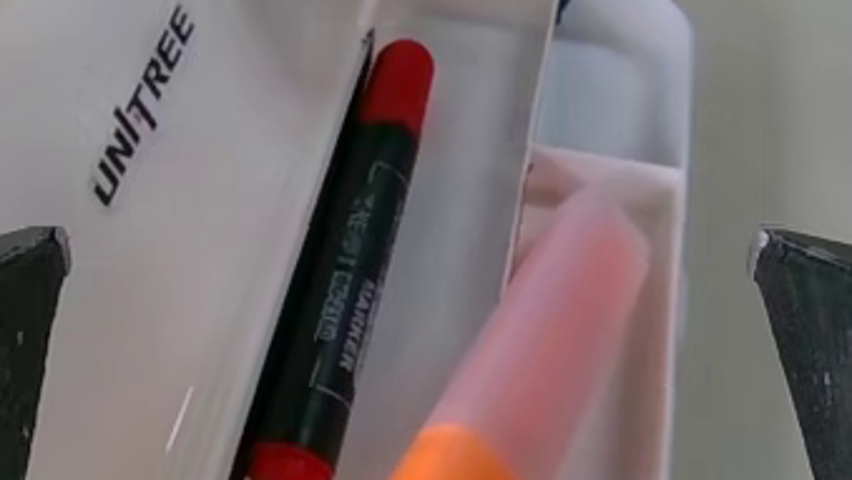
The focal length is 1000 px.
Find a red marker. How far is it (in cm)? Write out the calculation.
Pixel: (335, 310)
Opposite edges: (314, 260), (382, 278)
Size in pixels = √((382 − 314)² + (278 − 260)²) = 70 px
Physical size ≈ 1.6 cm
Depth = focal length × physical size / size in pixels = 1000 × 1.6 / 70 = 22.9 cm
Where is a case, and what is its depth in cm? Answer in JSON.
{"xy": [134, 71], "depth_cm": 20.5}
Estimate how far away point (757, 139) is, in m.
0.258
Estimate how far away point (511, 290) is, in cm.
21.5
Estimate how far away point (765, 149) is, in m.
0.256
